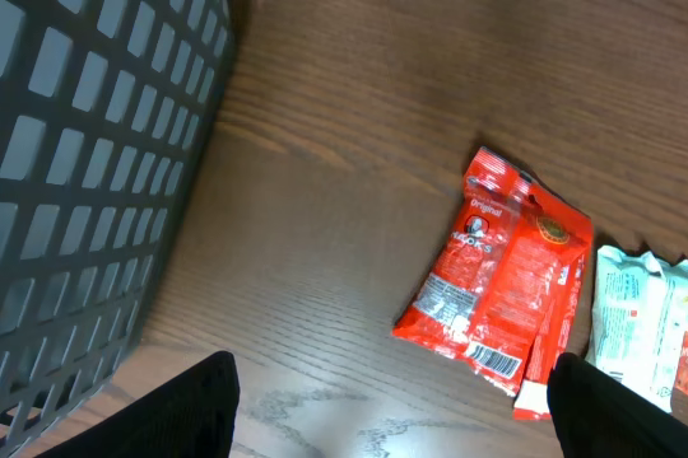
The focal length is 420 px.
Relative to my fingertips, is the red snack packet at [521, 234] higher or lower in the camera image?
higher

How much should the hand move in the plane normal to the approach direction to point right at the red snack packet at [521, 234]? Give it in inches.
right by 3.9 inches; down by 2.7 inches

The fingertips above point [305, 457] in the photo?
yes

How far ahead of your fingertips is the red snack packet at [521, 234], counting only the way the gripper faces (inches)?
around 8.1 inches

